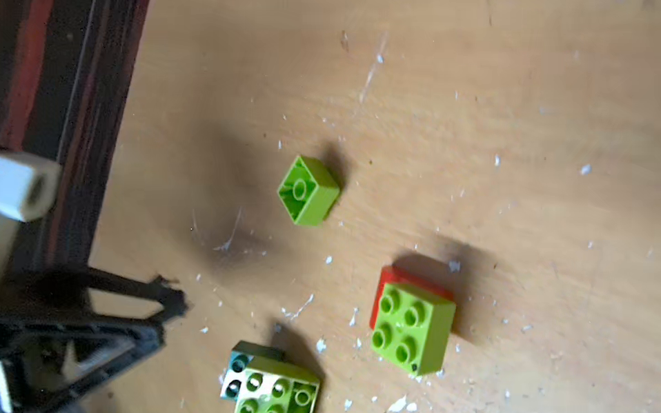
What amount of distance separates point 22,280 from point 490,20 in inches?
11.64

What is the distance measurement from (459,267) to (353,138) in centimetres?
11.8

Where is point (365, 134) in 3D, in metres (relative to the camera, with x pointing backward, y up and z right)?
(-0.306, 0.045, 0.026)

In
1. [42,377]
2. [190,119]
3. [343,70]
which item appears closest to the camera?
[42,377]

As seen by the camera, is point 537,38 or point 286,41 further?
point 286,41

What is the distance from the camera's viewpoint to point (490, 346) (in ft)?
0.719

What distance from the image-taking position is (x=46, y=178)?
0.300m

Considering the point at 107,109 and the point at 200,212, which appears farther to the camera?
the point at 107,109

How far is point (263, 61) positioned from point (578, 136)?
0.290 m

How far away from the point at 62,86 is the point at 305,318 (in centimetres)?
56.1

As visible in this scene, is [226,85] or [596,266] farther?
[226,85]

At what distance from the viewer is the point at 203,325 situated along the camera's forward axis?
0.435 m

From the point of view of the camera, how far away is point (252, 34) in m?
0.437

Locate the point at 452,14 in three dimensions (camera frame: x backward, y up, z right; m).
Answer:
(-0.262, 0.105, 0.073)

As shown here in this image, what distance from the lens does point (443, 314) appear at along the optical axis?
8.29 inches

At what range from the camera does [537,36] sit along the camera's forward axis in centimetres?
21.9

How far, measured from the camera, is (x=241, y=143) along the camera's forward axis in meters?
0.425

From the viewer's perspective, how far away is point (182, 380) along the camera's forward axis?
449 millimetres

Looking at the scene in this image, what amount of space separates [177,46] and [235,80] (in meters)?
0.153

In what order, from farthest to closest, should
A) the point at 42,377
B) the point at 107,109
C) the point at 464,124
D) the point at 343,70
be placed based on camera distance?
the point at 107,109
the point at 343,70
the point at 42,377
the point at 464,124

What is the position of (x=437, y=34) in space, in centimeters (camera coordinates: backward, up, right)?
(-26.9, 9.7, 6.6)

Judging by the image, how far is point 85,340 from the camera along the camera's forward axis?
295mm
